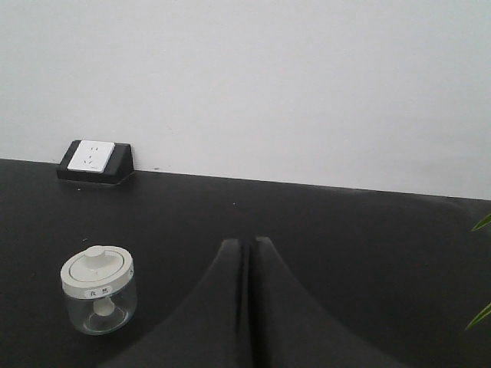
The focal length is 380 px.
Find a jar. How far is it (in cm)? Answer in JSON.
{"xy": [99, 288], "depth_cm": 42.4}
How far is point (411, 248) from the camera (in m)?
0.64
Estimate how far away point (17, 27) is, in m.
0.85
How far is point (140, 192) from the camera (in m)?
0.81
